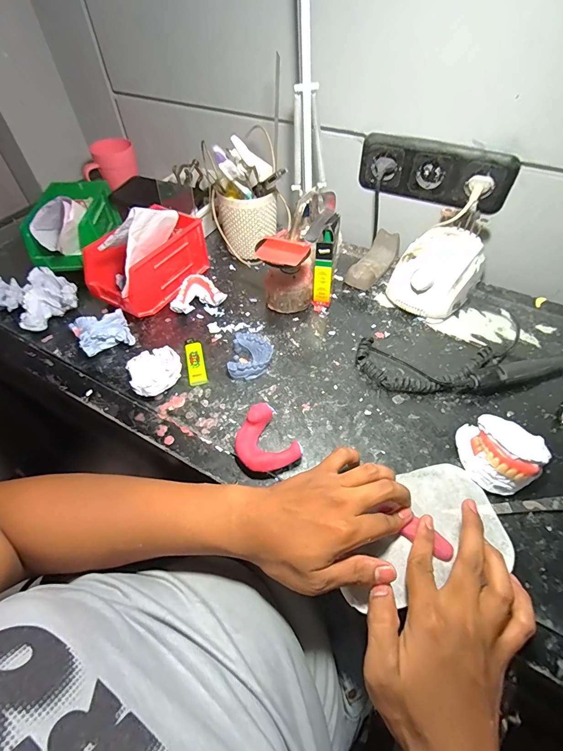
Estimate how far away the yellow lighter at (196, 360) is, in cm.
48.9
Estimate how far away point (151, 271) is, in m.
0.51
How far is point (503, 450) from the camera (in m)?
0.36
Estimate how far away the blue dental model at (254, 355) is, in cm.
48.5
